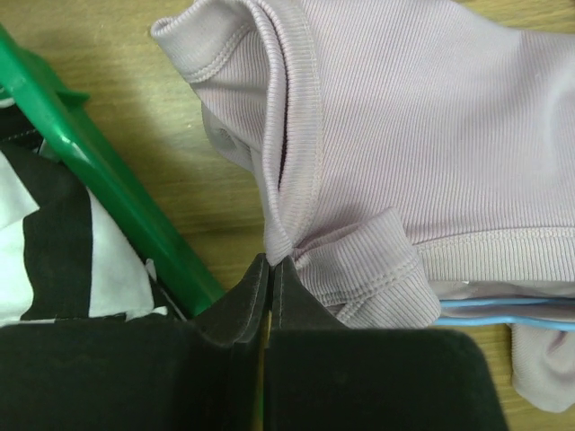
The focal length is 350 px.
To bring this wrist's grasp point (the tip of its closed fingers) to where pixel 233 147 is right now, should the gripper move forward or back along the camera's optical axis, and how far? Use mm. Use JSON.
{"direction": "forward", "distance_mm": 39}

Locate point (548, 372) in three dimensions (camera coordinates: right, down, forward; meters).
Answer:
(0.181, 0.106, 0.243)

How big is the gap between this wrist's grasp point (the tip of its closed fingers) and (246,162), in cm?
6.9

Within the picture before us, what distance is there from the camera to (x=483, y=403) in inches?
1.17

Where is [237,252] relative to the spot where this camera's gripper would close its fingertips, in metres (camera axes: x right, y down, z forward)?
(-0.027, 0.002, 0.074)

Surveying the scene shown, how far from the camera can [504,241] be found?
15.8 cm

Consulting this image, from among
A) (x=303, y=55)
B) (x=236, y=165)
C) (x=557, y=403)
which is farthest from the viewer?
(x=557, y=403)

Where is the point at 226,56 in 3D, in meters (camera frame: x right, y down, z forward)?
(-0.028, -0.074, 0.158)

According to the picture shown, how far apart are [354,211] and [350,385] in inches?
5.37

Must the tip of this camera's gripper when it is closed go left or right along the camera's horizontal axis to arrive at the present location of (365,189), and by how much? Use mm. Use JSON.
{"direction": "right", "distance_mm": 41}

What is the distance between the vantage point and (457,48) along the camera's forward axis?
17.8 cm

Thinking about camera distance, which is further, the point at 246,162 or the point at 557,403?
the point at 557,403

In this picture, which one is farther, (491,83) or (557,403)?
(557,403)

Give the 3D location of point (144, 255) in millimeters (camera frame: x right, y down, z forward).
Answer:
(-64, 16, 154)

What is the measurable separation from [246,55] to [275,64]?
0.026 metres

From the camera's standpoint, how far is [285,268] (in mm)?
125

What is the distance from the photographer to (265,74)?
0.509 feet

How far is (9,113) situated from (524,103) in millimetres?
260

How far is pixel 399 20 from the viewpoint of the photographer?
0.171m

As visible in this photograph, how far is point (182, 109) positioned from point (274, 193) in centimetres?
10.0

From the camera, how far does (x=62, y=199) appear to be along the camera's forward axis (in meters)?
0.118

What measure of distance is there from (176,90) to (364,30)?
0.346ft

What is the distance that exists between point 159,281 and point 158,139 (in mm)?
88

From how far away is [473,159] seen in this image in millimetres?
168

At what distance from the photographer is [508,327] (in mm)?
248

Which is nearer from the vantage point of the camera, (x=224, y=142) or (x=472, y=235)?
(x=472, y=235)

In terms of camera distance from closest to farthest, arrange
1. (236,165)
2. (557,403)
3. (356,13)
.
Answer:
(356,13) → (236,165) → (557,403)
